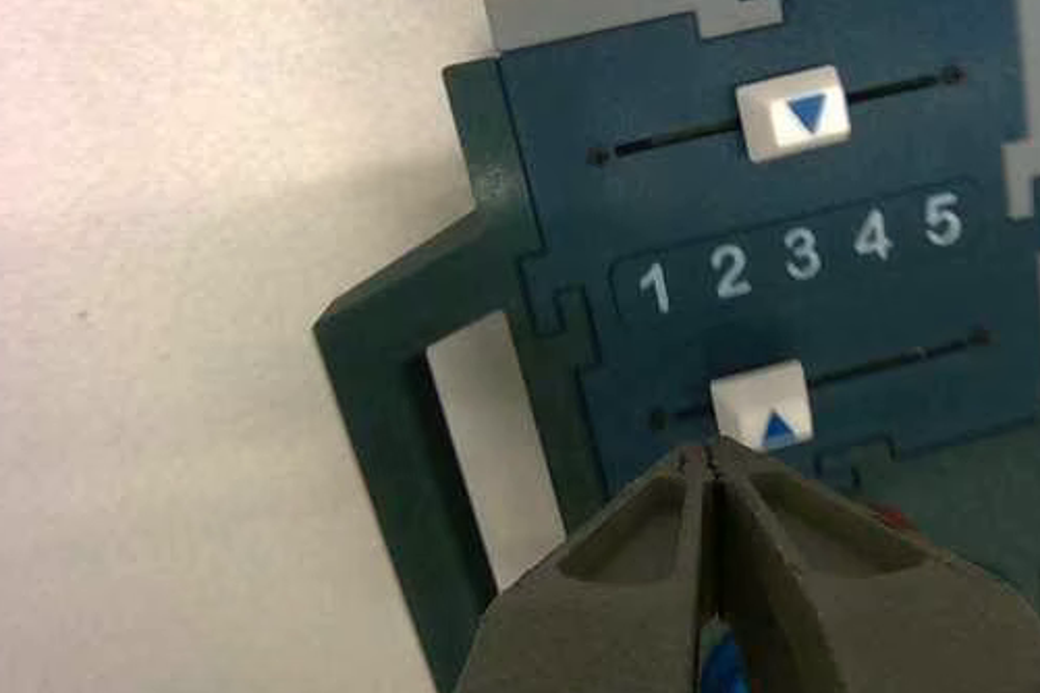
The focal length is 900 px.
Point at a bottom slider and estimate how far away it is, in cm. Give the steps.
Pixel: (762, 407)
Edge pixels: (715, 421), (807, 398)
Apparent size = √((807 - 715)² + (421 - 398)²) = 95 px
Actual size ≈ 1.9 cm
Depth = focal length · actual size / apparent size = 900 · 1.9 / 95 = 18.0 cm
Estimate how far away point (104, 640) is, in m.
0.27
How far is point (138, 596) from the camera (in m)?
0.27
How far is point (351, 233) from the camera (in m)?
0.25
